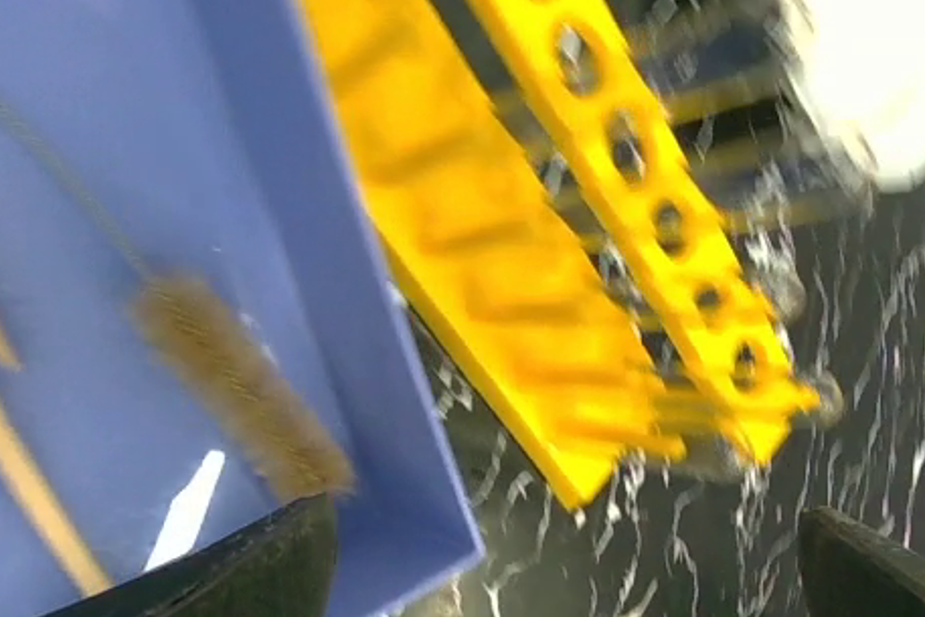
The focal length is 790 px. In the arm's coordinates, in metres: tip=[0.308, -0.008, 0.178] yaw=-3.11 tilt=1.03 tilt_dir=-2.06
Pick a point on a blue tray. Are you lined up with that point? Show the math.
Blue tray: pixel (146, 45)
Where the gripper would land if lowered straight down: (291, 464)
Offset right in the picture ≈ -0.041 m
Offset up in the picture ≈ 0.132 m
Picture right, in the arm's axes = (cos(yaw), sin(yaw)) = (cos(-3.11), sin(-3.11)) = (-1.000, -0.032)
Picture up, in the arm's axes = (-sin(yaw), cos(yaw)) = (0.032, -1.000)
Move = offset right * picture right + offset up * picture up = -0.041 * (-1.000, -0.032) + 0.132 * (0.032, -1.000) = (0.045, -0.131) m
Goal = tip + move = (0.308, -0.008) + (0.045, -0.131) = (0.353, -0.139) m
Length of the move = sqrt(0.045^2 + (-0.131)^2) = 0.139 m
Lined up (within 0.02 m)? 0.139 >= 0.02, so no
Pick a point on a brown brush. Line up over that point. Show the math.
Brown brush: pixel (187, 320)
Where the gripper would land if lowered straight down: (291, 464)
Offset right in the picture ≈ -0.031 m
Offset up in the picture ≈ 0.047 m
Picture right, in the arm's axes = (cos(yaw), sin(yaw)) = (cos(-3.11), sin(-3.11)) = (-1.000, -0.032)
Picture up, in the arm's axes = (-sin(yaw), cos(yaw)) = (0.032, -1.000)
Move = offset right * picture right + offset up * picture up = -0.031 * (-1.000, -0.032) + 0.047 * (0.032, -1.000) = (0.033, -0.046) m
Goal = tip + move = (0.308, -0.008) + (0.033, -0.046) = (0.341, -0.054) m
Length of the move = sqrt(0.033^2 + (-0.046)^2) = 0.057 m
Already lined up (within 0.02 m)? 0.057 >= 0.02, so no
